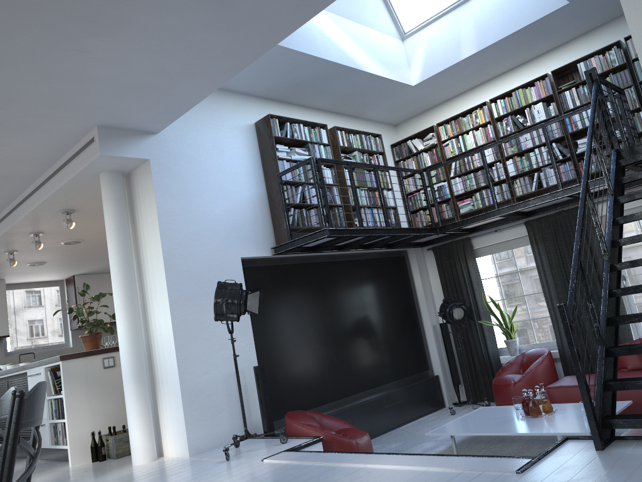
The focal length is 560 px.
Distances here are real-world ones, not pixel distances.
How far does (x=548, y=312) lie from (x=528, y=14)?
3844 mm

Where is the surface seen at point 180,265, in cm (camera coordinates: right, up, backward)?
(-145, -49, -576)

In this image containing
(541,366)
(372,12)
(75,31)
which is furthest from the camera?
(372,12)

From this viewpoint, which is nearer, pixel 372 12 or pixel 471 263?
pixel 372 12

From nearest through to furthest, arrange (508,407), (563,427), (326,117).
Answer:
(563,427) → (508,407) → (326,117)

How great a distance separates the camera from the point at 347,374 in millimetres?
7171

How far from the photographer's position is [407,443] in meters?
6.48

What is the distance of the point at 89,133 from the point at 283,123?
248 centimetres

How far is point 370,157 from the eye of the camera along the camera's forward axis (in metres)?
8.15

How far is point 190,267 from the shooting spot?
5.84 metres

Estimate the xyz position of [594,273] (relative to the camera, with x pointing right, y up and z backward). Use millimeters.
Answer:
(3428, -691, -6960)

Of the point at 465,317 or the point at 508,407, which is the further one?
the point at 465,317

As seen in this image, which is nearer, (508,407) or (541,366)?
(508,407)

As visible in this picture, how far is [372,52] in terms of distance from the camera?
288 inches

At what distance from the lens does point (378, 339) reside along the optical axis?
778cm

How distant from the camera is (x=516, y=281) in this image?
797 cm

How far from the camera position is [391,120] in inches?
357

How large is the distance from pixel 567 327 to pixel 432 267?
18.2ft

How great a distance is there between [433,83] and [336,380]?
169 inches

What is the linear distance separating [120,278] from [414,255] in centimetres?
465

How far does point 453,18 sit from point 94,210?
5.39 m

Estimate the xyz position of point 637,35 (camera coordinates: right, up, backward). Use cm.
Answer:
(149, 86, -261)

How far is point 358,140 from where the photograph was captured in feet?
26.4
